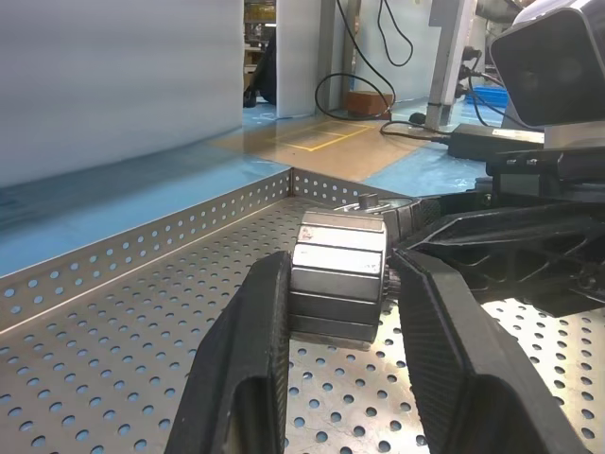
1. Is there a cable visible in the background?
Yes, black cables.
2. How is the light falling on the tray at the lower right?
Bright, with strong glare.
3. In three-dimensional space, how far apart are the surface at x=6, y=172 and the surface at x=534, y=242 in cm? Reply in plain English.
As the crow flies, the surface at x=6, y=172 to the surface at x=534, y=242 is 60.4 cm.
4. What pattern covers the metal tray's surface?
It is covered in rows of small round holes.
